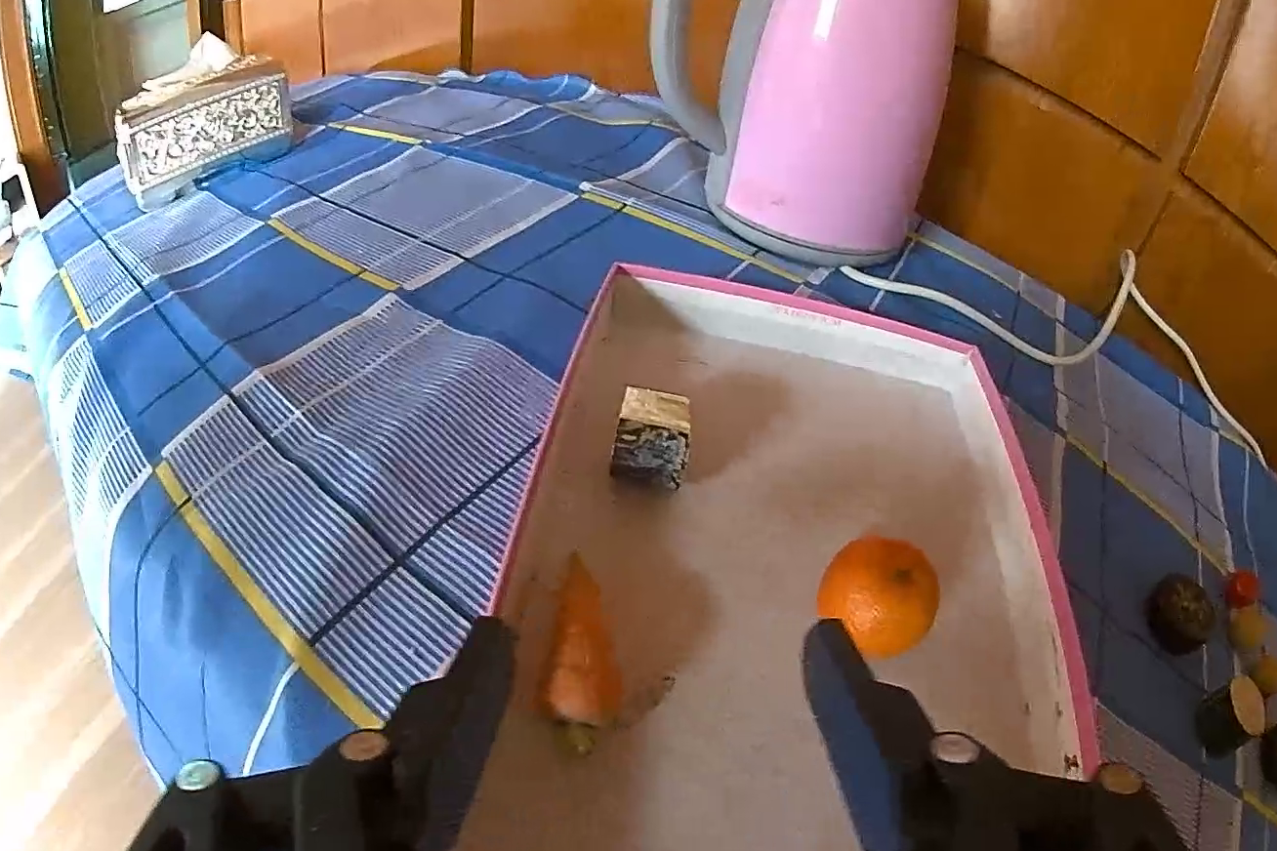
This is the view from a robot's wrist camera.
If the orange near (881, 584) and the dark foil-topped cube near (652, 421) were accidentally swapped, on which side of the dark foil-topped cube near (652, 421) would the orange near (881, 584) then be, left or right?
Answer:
Left.
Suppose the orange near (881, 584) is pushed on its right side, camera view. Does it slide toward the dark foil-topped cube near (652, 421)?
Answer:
Yes.
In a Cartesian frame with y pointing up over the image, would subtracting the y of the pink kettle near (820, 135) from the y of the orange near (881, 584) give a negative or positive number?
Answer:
Negative.
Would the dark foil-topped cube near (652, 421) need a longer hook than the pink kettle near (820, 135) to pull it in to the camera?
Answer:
No.
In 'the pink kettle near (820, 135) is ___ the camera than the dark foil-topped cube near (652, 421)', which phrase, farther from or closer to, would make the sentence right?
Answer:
Farther from.
